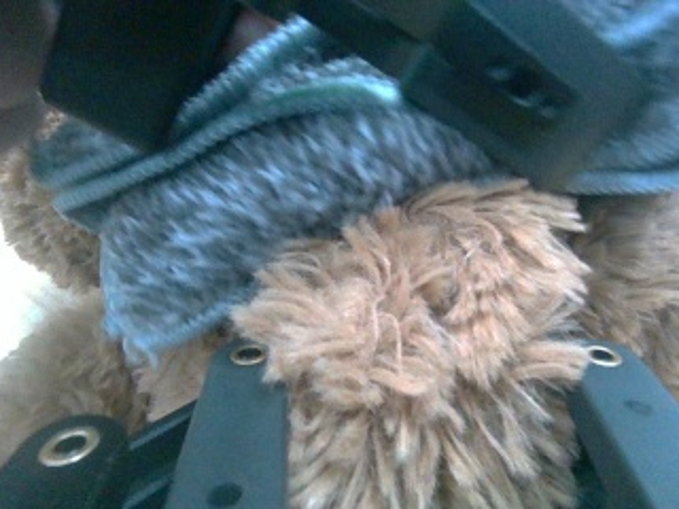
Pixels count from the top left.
If you measured straight from pixel <540, 234> to pixel <569, 359> with a ruler, what would you get?
Answer: 0.020m.
Say the depth of pixel <497, 236>.
Answer: 0.073m.
Say whether pixel <508, 206> is located less than 0.038m from the camera that shot this. Answer yes or no.
Answer: No.
does the camera sit more than 0.03m from pixel <569, 359>
Answer yes or no.
Answer: Yes.
What's the camera's distance to pixel <469, 488>?
Answer: 0.063m.
Give me the depth of pixel <200, 287>.
Answer: 0.080m.
Camera distance of pixel <529, 454>?
Answer: 0.064m.
What's the camera's distance to pixel <540, 234>?
Answer: 0.074m.
